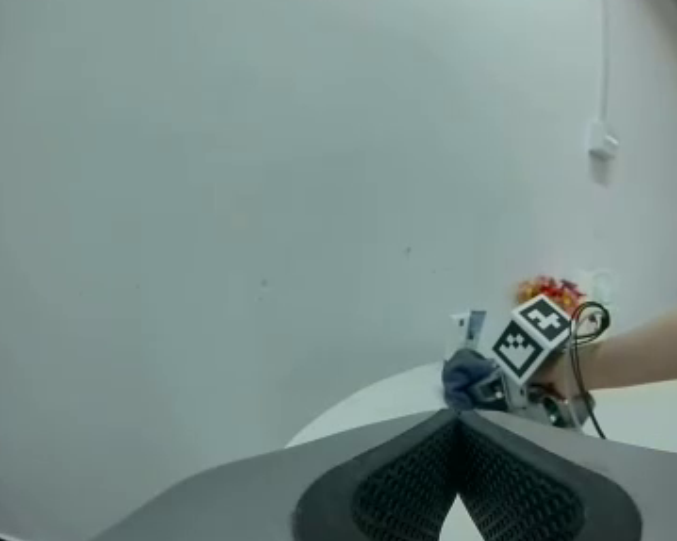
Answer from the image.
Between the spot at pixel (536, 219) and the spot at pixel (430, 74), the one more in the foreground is the spot at pixel (430, 74).
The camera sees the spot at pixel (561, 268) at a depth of 0.572 m.
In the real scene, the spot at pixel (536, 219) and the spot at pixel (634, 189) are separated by 0.518 m, point to point.
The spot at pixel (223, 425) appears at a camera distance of 0.525 m.
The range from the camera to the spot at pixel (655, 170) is 0.578 m.
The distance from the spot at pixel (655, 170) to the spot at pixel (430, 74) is 0.975 m.
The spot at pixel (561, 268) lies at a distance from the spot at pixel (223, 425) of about 0.840 m.
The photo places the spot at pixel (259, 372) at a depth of 0.517 m.
